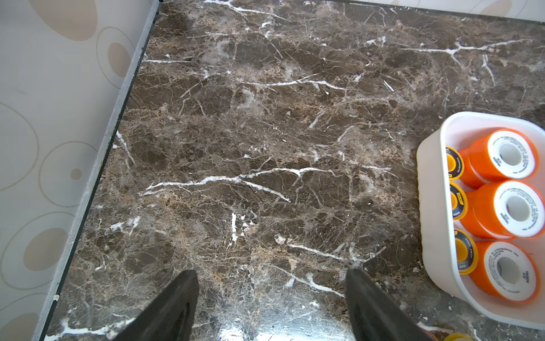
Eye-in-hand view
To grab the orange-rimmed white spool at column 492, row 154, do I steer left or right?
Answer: right
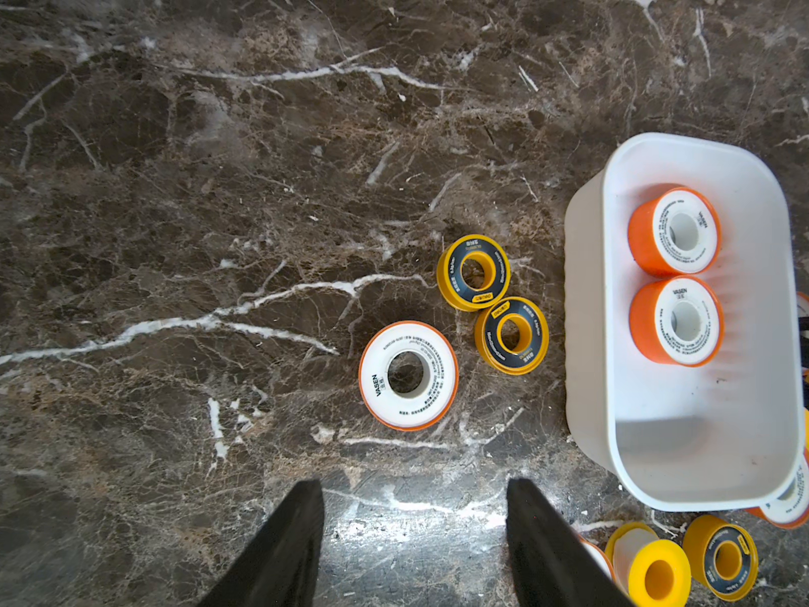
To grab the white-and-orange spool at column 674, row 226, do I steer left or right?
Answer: right
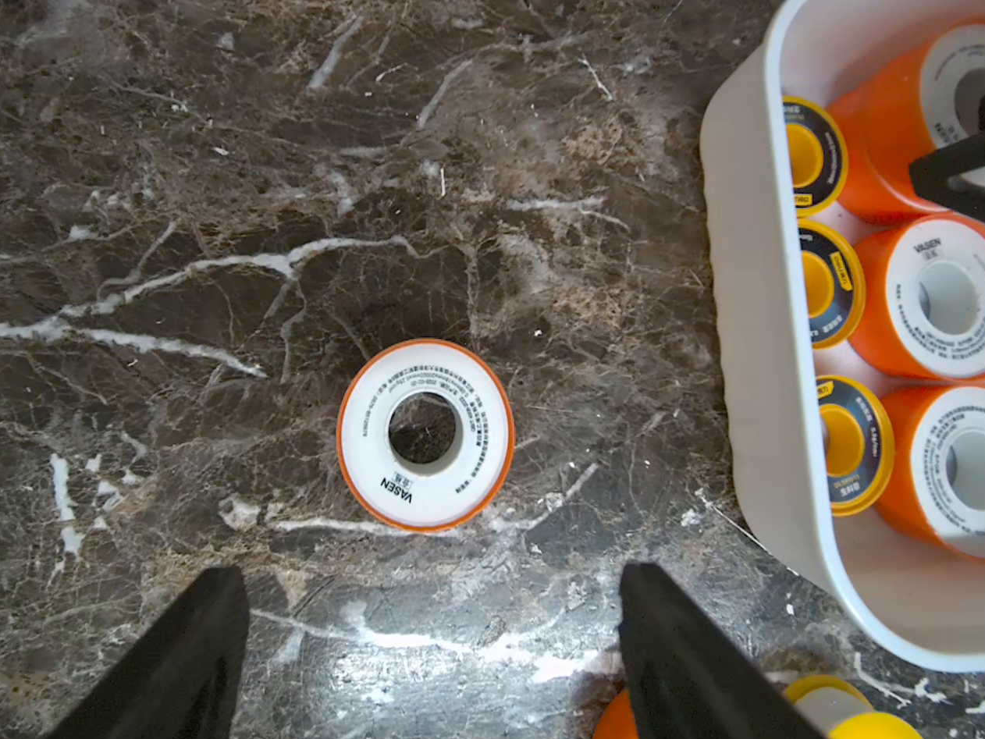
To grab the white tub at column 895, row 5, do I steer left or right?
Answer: right
